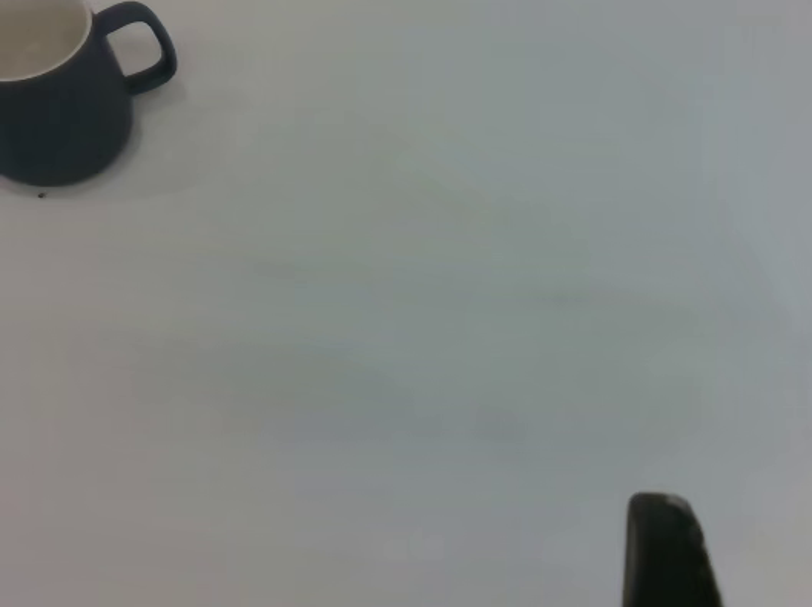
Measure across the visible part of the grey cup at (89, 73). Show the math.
Actual span ~ 9.8 cm
Endpoints: (89, 8), (89, 178)
Span in pixels = 178 - 8 = 170 px
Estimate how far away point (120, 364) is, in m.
0.489
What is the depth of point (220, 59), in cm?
60.1
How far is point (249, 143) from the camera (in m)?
0.569
